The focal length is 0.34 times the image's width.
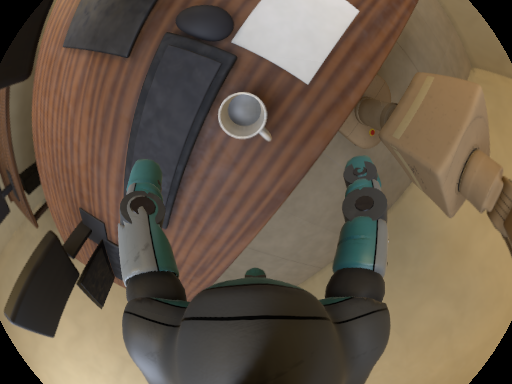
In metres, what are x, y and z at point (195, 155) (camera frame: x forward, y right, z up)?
(0.427, -0.159, 0.096)

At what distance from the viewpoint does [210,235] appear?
1.956 feet

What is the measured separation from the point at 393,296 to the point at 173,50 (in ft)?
6.985

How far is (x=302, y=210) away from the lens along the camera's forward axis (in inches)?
59.32

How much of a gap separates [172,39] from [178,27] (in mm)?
32

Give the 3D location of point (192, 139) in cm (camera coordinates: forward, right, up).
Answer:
(38.1, -15.2, 12.6)

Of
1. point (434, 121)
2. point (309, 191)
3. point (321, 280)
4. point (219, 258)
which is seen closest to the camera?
point (434, 121)

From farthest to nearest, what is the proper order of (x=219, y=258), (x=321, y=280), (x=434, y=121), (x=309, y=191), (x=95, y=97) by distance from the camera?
(x=321, y=280) > (x=309, y=191) > (x=219, y=258) > (x=95, y=97) > (x=434, y=121)

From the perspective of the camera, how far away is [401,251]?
3.974 ft

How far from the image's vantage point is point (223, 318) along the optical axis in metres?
0.024

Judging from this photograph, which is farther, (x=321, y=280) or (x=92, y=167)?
(x=321, y=280)

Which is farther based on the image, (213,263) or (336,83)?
(213,263)

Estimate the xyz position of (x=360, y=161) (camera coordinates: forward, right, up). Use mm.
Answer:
(90, 63, 18)

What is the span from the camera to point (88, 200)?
50.2cm

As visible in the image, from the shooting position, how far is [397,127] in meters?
0.380

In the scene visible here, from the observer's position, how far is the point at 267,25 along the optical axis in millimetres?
250

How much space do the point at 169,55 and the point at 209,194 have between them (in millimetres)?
389

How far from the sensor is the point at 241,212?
53.7 centimetres

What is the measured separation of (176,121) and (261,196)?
309 mm

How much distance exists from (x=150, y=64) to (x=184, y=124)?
182mm

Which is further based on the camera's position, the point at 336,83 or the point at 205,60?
the point at 336,83

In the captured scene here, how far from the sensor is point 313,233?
168.7 centimetres

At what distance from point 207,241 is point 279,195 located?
1.073ft
